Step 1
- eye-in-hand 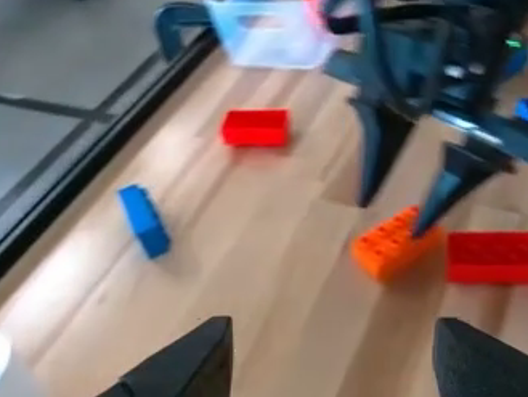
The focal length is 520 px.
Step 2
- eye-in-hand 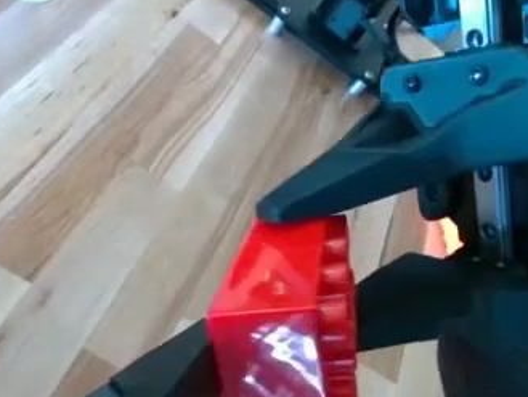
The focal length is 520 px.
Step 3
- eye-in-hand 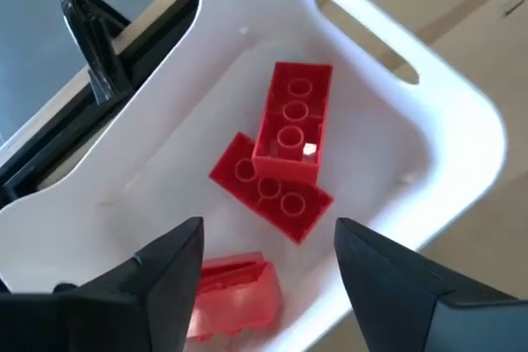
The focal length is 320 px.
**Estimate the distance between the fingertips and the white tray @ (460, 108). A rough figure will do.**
approximately 8 centimeters

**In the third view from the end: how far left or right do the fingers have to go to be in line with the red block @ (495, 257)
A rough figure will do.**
13 centimeters right

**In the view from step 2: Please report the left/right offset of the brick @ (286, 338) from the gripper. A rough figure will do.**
1 centimeter left

